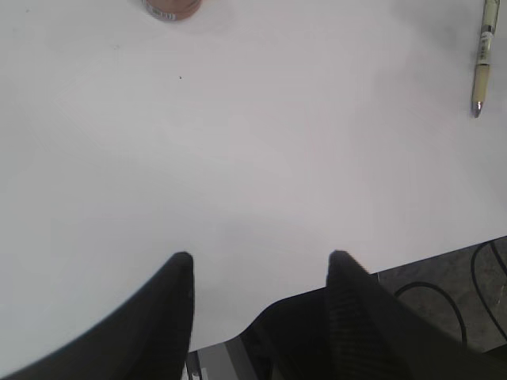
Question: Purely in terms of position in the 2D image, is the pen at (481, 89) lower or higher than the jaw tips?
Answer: higher

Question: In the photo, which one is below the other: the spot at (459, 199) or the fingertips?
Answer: the fingertips

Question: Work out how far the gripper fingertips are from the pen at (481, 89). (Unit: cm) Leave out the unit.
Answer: 39.1

